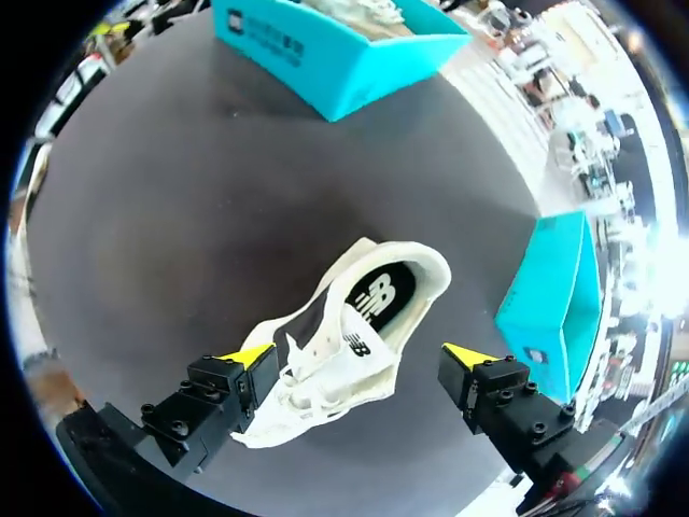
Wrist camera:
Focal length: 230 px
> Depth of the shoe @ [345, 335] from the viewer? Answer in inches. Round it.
6in
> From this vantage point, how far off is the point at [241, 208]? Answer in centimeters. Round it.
23cm
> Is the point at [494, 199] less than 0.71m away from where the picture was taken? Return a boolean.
true
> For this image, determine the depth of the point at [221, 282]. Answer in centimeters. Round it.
22cm
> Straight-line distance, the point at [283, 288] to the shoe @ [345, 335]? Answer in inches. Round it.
5in
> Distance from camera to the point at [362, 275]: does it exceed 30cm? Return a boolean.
false
